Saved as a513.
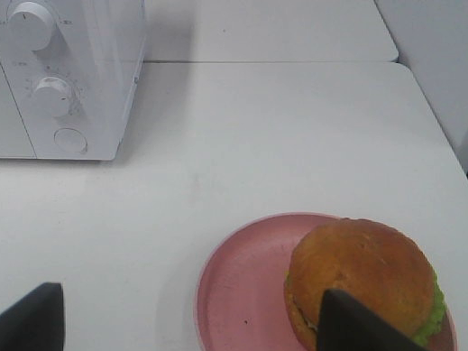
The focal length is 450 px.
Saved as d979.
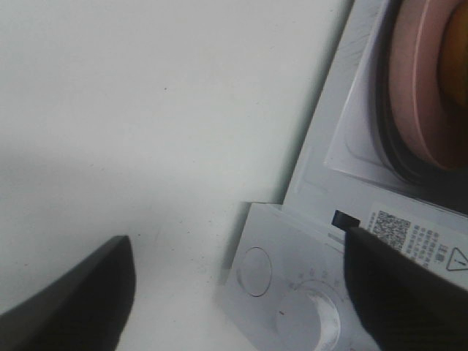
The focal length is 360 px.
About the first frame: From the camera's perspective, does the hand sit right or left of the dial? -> Right
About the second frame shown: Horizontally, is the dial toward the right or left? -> Right
